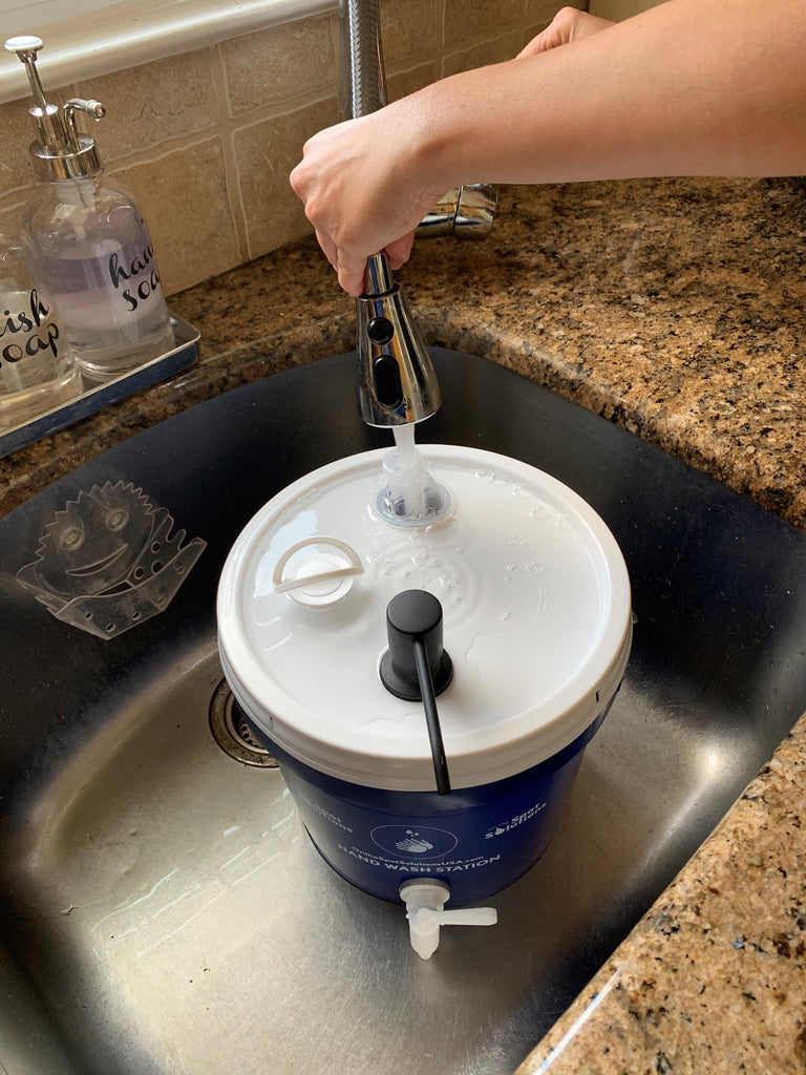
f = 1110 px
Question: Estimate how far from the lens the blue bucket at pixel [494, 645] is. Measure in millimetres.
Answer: around 765 mm

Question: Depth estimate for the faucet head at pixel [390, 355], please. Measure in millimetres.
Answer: around 788 mm

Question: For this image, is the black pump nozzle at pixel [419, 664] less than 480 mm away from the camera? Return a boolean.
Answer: false

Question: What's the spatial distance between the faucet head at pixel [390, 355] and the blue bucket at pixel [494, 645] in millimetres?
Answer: around 217 mm

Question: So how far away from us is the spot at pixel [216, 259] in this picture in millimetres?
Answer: around 1117 mm

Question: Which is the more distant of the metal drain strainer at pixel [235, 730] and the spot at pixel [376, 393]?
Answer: the metal drain strainer at pixel [235, 730]

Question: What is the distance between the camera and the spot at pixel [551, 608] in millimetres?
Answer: around 784 mm

